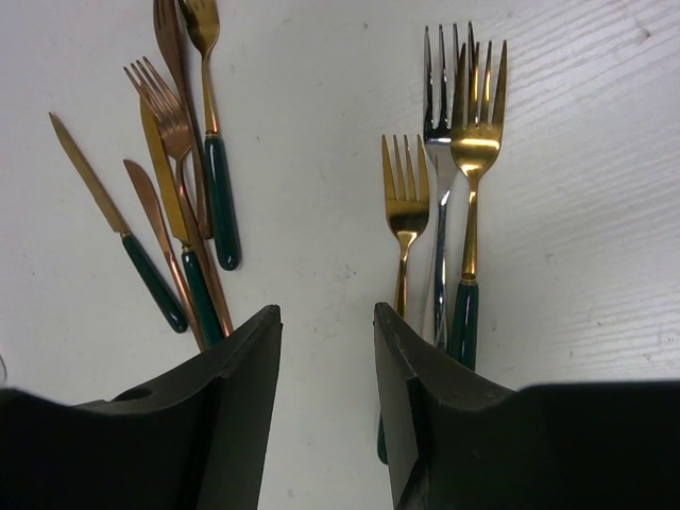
**Question:** Compared with the surface at (271, 43), is the surface at (422, 351) farther from the camera?
A) Yes
B) No
**Answer:** B) No

**Question:** For this image, determine the depth of the surface at (538, 162).
A) 0.194 m
B) 0.381 m
C) 1.472 m
D) 0.749 m
**Answer:** A) 0.194 m

**Question:** Distance from the surface at (253, 44) to the surface at (176, 251)?
A) 0.147 m
B) 0.320 m
**Answer:** A) 0.147 m

